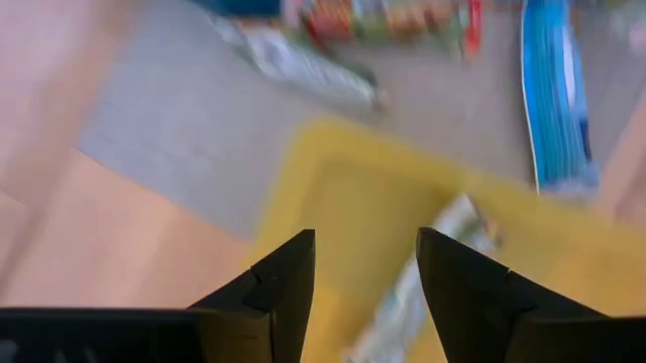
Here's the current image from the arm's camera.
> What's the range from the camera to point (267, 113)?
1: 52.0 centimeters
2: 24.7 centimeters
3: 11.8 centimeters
2
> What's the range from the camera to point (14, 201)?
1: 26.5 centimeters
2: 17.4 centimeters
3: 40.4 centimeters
1
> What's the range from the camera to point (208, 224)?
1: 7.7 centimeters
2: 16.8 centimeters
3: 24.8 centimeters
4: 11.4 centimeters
3
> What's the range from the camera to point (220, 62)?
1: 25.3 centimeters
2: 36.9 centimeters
1
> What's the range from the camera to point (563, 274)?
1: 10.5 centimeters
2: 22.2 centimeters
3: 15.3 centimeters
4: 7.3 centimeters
2
